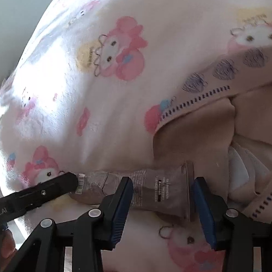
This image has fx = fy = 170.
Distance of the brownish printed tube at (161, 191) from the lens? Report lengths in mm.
About 111 mm from the camera.

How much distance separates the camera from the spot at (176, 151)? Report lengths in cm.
The depth is 12.6 cm.

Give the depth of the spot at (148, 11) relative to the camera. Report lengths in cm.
I'd say 17.3 cm.

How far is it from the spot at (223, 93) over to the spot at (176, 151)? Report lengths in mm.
That's roughly 57 mm.

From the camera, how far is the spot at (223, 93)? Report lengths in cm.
I'd estimate 11.0 cm.

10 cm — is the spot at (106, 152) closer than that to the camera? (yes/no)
no

